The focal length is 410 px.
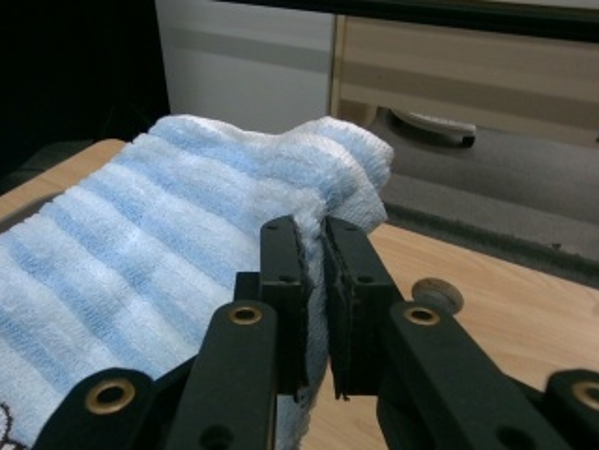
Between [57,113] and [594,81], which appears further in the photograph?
[57,113]

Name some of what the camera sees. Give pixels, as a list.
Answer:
- cloth (317,220)
- small round fitting (437,297)

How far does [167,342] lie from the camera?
106 mm

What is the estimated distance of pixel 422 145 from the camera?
1833mm

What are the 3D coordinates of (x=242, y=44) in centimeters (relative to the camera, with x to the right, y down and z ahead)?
(-20.4, -64.2, 143.0)

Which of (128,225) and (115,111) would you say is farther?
(115,111)

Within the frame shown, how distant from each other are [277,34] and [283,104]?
0.243 meters

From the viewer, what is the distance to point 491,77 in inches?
48.08

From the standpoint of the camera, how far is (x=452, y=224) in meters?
1.429

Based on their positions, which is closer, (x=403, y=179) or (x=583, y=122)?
(x=583, y=122)

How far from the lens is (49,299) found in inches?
4.56

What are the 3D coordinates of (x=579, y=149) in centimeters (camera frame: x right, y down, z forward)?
(121.8, -33.1, 184.7)

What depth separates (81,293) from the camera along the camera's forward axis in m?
0.120

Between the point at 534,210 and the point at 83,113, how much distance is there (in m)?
1.723

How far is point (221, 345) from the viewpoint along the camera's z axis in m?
0.062

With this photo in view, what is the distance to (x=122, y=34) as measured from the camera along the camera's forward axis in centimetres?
132.1

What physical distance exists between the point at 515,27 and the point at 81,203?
1097 mm

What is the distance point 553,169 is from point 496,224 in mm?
494
